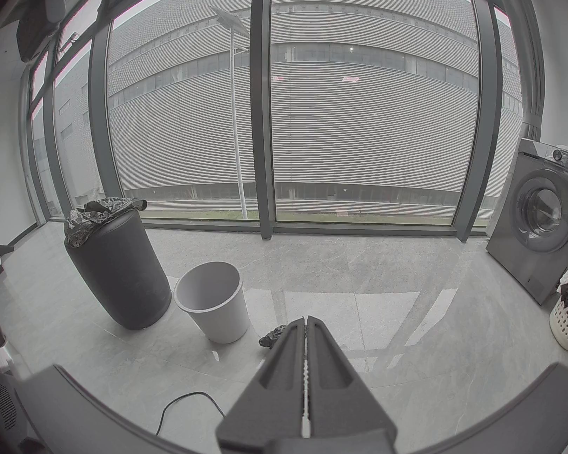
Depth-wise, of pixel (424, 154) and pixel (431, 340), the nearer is pixel (431, 340).
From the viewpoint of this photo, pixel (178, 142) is 112.1 cm away.
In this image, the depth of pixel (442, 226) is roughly 110.7 cm.
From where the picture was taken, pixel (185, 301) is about 57.0 cm away.
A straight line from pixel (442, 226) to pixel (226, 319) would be 155.4 cm long.
